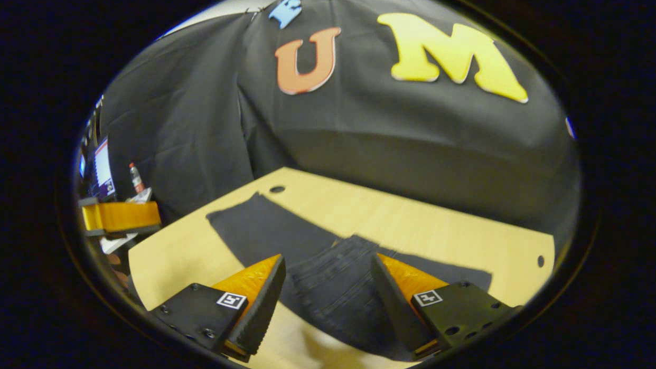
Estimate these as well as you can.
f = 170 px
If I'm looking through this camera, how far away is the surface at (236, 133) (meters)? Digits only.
0.735
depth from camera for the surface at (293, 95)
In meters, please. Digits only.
0.588
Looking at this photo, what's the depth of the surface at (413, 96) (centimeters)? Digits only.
36.9
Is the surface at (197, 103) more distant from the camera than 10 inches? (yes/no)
Yes.
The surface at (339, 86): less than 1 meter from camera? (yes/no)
Yes.
